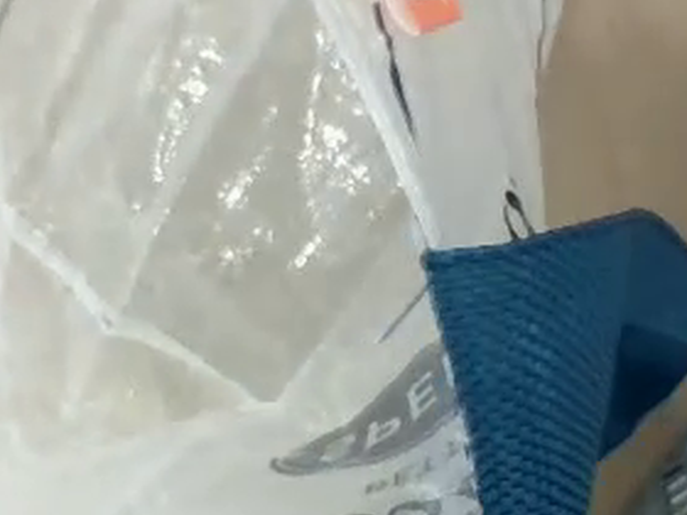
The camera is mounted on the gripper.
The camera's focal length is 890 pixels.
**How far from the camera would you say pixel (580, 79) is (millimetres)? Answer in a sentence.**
Pixel (580, 79) lies at roughly 346 millimetres from the camera.

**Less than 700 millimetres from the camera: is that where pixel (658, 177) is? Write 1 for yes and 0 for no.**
1

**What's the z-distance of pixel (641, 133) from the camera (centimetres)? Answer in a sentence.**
In camera coordinates, pixel (641, 133) has a depth of 34.5 centimetres.

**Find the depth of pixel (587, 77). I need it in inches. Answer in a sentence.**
From where the picture was taken, pixel (587, 77) is about 13.6 inches away.

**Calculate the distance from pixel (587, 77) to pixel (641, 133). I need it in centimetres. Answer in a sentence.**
A straight line from pixel (587, 77) to pixel (641, 133) would be 3.2 centimetres long.

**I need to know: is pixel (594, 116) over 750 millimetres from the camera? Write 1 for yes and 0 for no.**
0

